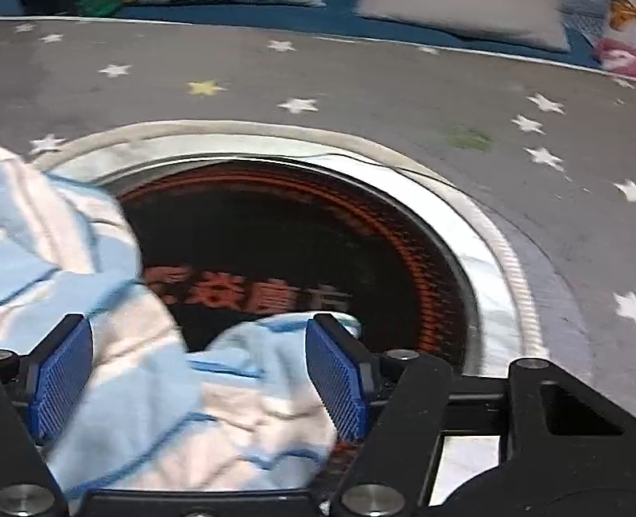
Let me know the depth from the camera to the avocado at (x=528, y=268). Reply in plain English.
I can't answer that: there isn't an avocado in the photo.

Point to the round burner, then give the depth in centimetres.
(x=319, y=242), 31.7 cm

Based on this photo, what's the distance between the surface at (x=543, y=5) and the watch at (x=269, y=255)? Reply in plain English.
This photo doesn't show any watch.

